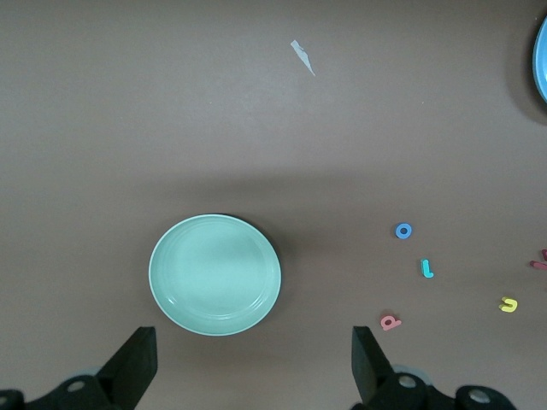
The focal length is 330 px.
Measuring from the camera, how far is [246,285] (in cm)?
51.9

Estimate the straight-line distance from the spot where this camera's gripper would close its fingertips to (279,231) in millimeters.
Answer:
350

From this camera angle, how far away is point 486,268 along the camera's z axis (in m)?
0.538

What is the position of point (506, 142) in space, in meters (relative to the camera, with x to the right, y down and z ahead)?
(0.347, -0.100, 0.495)

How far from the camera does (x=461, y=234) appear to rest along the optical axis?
0.524 m

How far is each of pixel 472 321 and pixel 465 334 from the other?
0.084 ft

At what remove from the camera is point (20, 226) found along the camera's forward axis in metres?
0.497

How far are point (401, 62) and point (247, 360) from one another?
52.3 cm

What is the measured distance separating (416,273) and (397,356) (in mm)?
153

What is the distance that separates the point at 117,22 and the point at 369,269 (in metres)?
0.511

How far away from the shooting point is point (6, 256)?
506 mm

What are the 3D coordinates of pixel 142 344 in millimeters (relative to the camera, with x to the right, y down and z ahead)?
(-55, 56, 135)

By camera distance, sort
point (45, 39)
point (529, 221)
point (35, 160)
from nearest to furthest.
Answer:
point (45, 39) → point (35, 160) → point (529, 221)

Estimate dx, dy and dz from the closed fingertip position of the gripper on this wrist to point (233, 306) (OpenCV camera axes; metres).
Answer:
(-0.057, 0.093, 0.361)

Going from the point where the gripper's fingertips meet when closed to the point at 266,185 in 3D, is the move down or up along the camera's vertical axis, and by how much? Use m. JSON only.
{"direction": "up", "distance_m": 0.097}

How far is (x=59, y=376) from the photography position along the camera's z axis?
55.3cm

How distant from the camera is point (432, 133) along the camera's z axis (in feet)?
1.602

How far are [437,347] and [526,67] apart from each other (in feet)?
1.507

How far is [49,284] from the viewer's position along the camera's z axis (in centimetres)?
51.8

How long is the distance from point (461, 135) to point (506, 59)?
119 millimetres

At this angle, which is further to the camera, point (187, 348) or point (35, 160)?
point (187, 348)

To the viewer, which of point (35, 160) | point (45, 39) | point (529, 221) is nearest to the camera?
point (45, 39)

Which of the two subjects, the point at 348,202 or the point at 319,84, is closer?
the point at 319,84

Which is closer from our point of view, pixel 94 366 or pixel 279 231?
pixel 279 231

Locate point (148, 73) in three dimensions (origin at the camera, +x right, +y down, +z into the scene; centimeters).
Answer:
(-17.8, -18.8, 45.7)

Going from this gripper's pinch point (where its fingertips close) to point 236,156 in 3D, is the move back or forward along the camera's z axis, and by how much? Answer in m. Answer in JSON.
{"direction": "forward", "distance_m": 0.322}

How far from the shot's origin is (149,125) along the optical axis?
1.551 ft
